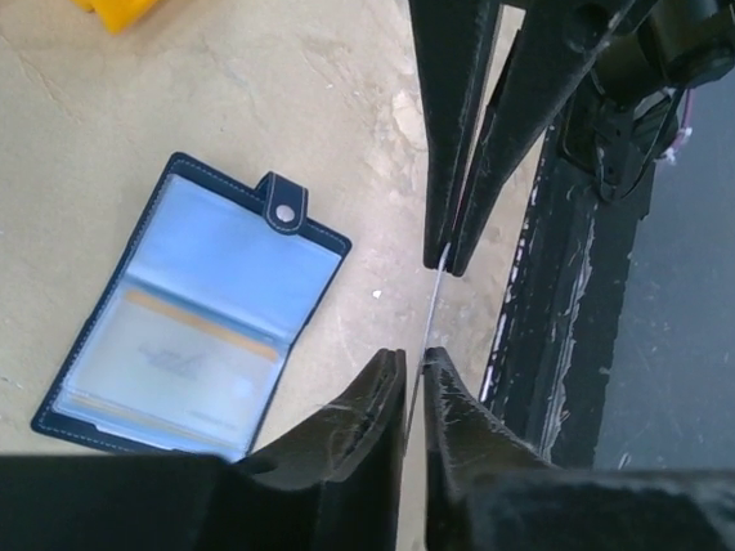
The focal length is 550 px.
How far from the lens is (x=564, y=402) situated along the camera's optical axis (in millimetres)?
411

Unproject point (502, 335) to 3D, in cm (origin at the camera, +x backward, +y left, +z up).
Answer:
(-40.3, -10.1, -4.4)

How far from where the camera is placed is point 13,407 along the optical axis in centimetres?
28.8

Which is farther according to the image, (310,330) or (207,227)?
(310,330)

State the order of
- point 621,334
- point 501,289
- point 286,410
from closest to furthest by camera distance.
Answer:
point 286,410, point 501,289, point 621,334

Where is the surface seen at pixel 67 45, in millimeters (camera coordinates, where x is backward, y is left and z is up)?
(-322, 161, 125)

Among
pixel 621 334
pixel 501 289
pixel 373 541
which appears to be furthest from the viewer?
pixel 621 334

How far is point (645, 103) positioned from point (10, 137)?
0.475m

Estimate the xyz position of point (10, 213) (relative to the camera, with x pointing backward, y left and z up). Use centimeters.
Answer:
(-30.0, 17.6, 3.1)

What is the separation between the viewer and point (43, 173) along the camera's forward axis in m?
0.308

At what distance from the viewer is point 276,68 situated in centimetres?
36.6

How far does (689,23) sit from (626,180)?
14.3cm

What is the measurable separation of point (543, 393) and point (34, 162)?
1.153 ft

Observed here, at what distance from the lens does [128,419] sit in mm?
296

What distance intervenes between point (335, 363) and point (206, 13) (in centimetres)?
23.1

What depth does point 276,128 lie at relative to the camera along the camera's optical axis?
1.182ft

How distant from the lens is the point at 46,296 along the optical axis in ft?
0.985

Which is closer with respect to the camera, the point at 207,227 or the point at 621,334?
the point at 207,227

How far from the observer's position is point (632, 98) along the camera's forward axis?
0.453 meters

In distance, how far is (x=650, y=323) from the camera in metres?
0.462

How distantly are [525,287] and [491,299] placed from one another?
3.3 cm

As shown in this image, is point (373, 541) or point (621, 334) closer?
point (373, 541)

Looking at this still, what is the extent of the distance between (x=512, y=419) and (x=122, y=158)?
0.300 meters
